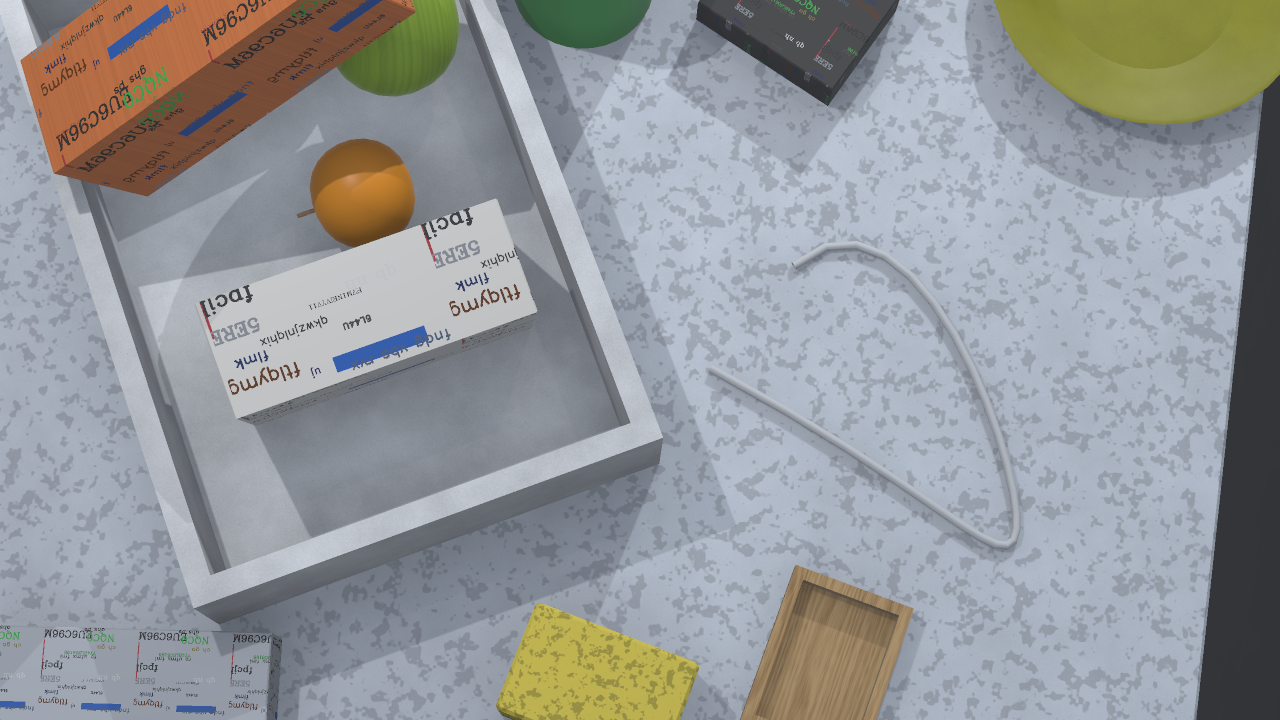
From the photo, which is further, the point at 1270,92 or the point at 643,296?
the point at 1270,92

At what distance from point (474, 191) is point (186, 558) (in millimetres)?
275

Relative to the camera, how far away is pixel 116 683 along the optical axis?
3.665 ft

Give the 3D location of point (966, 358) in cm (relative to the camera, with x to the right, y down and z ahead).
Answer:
(18.6, -0.1, 120.2)

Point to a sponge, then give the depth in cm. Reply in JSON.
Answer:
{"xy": [591, 674], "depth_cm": 112.1}

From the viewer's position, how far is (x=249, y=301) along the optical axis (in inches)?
43.06

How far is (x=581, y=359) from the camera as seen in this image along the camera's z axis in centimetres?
120.0

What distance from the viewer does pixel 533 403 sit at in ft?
3.92

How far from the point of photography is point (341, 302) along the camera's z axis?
1.10 m

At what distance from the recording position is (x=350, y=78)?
1156mm

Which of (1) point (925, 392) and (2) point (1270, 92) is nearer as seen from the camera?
(1) point (925, 392)

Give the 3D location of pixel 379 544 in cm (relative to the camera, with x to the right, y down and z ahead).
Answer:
(-13.7, 9.7, 111.1)

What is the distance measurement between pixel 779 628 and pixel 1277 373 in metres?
0.44

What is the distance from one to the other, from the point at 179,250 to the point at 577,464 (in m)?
0.28

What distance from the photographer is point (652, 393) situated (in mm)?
1199

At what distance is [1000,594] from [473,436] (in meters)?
0.31

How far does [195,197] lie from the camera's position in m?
1.22
